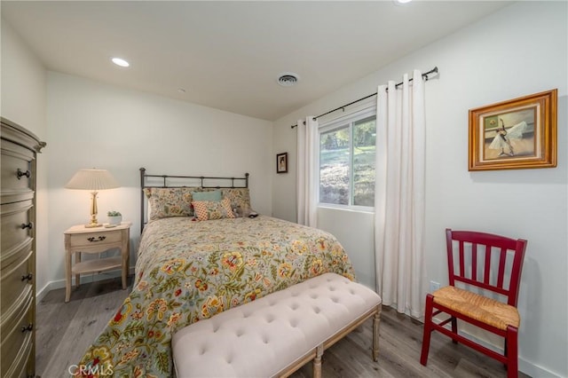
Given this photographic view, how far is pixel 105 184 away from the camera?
2379 mm

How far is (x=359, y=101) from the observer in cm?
259

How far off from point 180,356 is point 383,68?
2942 mm

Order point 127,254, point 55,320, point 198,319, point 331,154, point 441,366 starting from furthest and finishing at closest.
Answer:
point 331,154 → point 127,254 → point 55,320 → point 441,366 → point 198,319

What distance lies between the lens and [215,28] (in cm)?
176

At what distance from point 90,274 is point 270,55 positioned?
335cm

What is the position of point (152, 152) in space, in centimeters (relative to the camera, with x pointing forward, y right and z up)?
(306, -191, 53)

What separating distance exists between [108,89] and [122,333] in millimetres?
3006

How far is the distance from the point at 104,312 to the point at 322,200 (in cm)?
282

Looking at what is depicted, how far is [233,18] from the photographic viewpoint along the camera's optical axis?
1659 mm

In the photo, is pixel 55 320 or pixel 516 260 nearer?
pixel 516 260

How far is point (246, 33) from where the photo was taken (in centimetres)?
181

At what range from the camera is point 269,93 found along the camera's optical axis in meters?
2.96

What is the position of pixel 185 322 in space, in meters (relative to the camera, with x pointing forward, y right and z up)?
(1.21, -0.56, -0.76)

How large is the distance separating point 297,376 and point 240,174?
304 cm

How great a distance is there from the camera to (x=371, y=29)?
5.85 ft

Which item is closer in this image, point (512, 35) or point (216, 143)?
point (512, 35)

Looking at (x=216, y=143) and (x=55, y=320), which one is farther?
(x=216, y=143)

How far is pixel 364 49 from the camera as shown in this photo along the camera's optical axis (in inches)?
80.0

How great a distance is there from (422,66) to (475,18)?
43 cm

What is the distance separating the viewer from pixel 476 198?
5.57 feet

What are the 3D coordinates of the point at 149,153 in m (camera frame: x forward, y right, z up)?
(3.04, -1.94, 0.50)

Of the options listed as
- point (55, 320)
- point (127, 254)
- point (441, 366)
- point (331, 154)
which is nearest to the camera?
point (441, 366)
